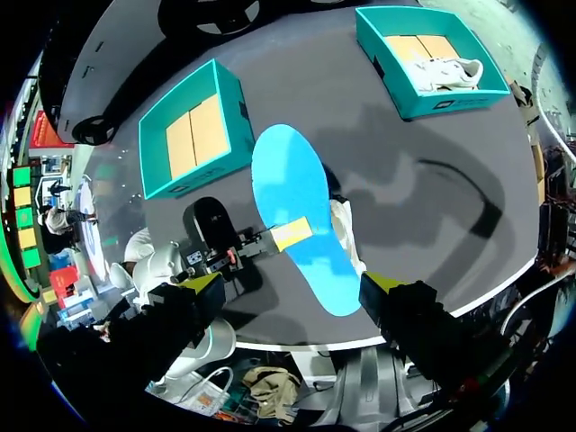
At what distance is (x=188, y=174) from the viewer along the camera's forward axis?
41.7 cm

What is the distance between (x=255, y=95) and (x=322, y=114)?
21.6 cm

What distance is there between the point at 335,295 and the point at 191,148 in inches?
24.27

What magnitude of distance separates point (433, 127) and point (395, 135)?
0.401 feet

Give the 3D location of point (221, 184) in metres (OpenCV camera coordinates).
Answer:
(-0.214, -0.070, 0.551)

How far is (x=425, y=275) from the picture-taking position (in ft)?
1.344

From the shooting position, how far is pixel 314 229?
0.680 ft

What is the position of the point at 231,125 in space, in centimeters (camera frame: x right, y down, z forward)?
(-13.9, -18.8, 39.6)

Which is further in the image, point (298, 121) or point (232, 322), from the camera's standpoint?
point (232, 322)

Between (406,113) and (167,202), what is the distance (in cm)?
83.4

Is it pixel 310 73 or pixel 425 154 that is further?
pixel 310 73

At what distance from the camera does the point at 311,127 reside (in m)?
0.462

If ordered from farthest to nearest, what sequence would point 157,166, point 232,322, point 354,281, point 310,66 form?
point 232,322 → point 157,166 → point 310,66 → point 354,281

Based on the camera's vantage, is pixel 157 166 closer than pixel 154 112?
No

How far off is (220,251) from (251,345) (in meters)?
0.648

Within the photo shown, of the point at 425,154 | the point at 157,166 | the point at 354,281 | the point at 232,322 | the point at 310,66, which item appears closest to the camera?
the point at 354,281

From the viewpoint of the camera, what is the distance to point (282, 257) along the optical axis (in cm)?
51.9

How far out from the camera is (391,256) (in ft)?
1.429

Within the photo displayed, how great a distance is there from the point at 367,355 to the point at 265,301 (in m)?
0.572

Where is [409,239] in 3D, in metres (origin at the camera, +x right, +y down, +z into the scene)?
(0.299, 0.084, 0.419)

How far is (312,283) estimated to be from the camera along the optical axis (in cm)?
21.7

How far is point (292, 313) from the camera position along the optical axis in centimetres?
53.1

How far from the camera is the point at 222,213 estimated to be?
0.257 meters
